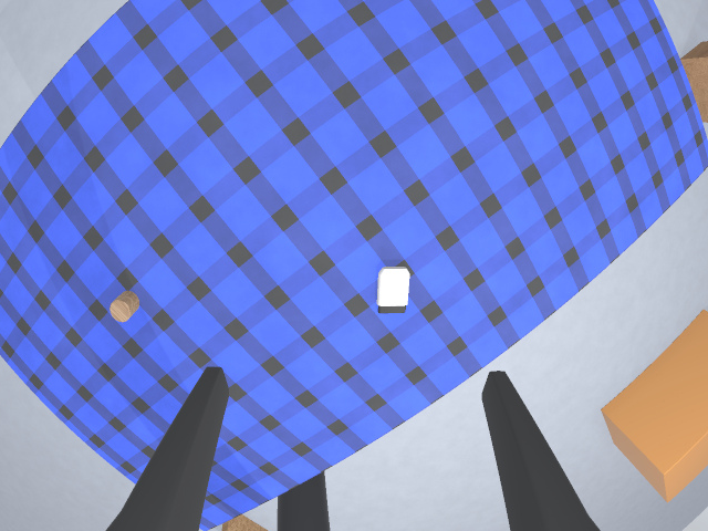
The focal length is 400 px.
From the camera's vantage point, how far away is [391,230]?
0.392 meters

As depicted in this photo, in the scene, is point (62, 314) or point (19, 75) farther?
point (19, 75)

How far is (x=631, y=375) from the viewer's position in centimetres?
142.3

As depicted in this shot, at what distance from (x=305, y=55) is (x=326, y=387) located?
351mm

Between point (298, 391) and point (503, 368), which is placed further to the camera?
point (503, 368)

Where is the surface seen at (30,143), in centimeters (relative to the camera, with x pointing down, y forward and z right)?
(-13.1, 31.6, -35.2)

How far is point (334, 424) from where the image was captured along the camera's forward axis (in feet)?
1.501

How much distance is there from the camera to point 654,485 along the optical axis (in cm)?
119.5

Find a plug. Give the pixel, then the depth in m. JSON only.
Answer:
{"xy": [393, 290], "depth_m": 0.401}

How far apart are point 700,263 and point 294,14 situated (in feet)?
6.225

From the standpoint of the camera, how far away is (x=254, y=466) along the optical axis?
0.468m

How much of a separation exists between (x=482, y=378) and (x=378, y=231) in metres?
1.094

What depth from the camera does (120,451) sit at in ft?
1.452

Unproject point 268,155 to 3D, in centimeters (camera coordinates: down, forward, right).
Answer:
(-10.3, 35.6, -8.1)

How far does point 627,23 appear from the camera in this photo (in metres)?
0.341

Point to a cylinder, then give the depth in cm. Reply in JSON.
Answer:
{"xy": [124, 305], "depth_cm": 35.5}

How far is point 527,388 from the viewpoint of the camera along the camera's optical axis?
1346 mm

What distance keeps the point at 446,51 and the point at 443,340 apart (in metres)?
0.310

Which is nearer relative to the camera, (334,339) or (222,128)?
(222,128)
